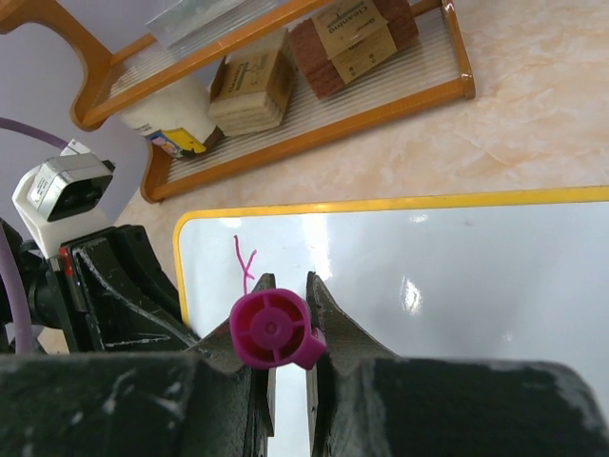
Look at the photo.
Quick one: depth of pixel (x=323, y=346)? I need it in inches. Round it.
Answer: 3 inches
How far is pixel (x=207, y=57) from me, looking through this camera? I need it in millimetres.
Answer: 414 millimetres
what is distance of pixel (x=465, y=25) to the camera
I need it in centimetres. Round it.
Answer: 47 centimetres
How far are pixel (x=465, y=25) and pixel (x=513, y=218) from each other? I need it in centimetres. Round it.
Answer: 42 centimetres
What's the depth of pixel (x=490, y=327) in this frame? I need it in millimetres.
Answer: 163 millimetres
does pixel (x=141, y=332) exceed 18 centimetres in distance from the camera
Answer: yes
